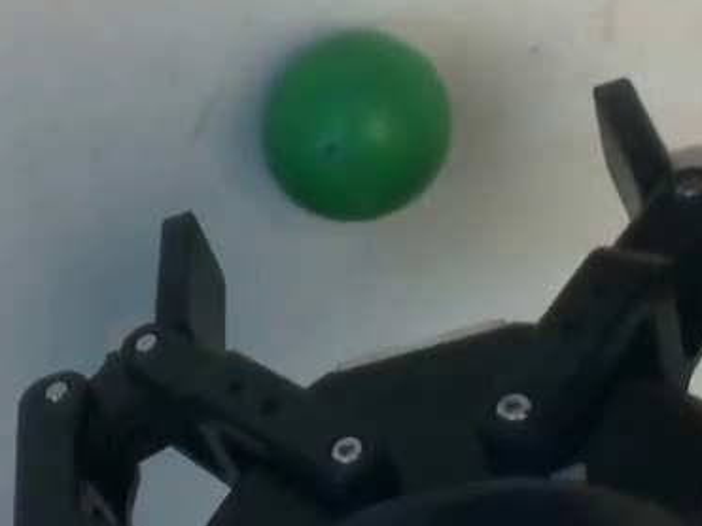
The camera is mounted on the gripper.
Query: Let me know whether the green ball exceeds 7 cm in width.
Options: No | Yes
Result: No
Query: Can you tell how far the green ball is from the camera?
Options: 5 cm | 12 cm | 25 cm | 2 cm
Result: 25 cm
